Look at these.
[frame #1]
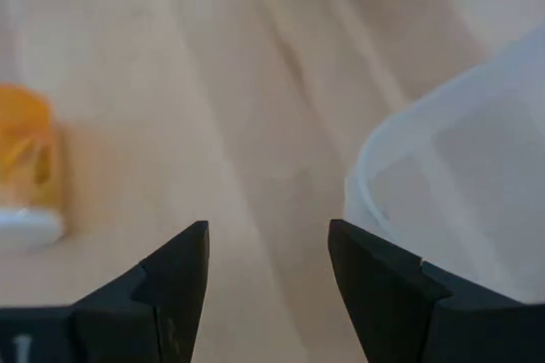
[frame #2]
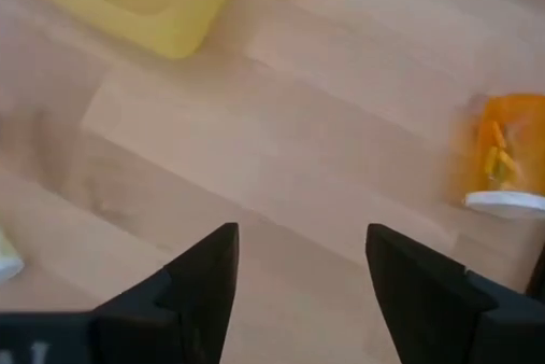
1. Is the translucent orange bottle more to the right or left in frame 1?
left
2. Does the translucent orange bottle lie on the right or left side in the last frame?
right
